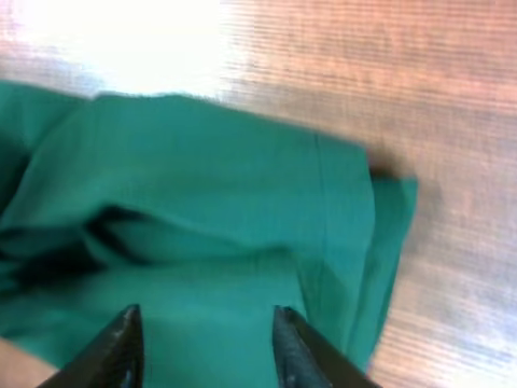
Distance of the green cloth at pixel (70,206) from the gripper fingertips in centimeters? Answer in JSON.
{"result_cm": 17.2}

